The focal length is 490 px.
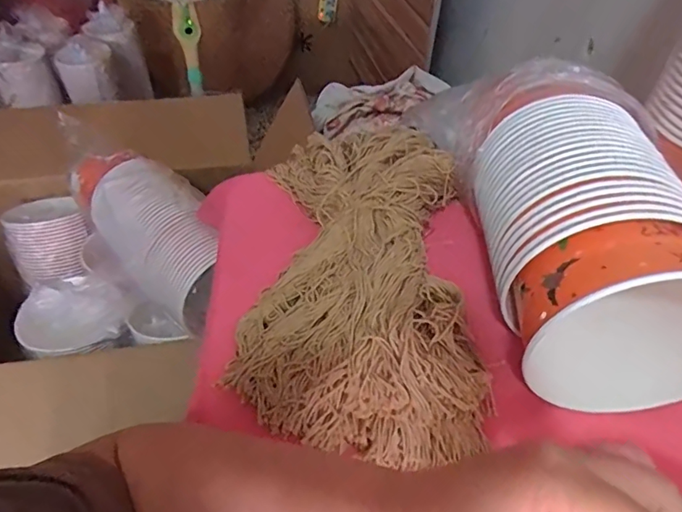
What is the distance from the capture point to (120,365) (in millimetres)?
820

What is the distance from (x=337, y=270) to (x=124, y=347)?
1.728ft

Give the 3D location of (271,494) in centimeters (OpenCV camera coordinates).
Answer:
(-3.5, 11.9, 24.7)

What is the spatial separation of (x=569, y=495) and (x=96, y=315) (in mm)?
825

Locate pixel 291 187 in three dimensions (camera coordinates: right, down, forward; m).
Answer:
(-0.060, -0.084, 0.601)

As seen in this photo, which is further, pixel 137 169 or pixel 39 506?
pixel 137 169

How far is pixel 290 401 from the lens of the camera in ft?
1.26

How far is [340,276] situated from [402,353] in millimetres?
90

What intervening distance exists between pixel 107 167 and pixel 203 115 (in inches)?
19.37

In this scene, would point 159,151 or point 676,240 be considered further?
point 159,151

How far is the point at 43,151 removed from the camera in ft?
3.35

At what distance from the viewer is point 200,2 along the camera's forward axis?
1.41 m

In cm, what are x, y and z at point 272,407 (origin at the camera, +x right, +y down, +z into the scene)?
(-5.3, 11.8, 38.7)

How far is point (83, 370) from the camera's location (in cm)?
81.7

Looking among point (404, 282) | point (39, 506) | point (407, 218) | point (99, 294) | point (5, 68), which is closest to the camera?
point (39, 506)

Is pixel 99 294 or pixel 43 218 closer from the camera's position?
pixel 99 294

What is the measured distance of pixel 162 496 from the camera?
0.918 ft

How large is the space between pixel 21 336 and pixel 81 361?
0.11 meters

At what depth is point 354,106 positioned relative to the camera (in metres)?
1.16

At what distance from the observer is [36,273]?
99.5 cm

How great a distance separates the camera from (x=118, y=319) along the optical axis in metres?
0.79

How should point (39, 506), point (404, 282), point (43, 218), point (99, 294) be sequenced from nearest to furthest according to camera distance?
point (39, 506), point (404, 282), point (99, 294), point (43, 218)

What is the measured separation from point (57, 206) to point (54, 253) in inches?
4.12
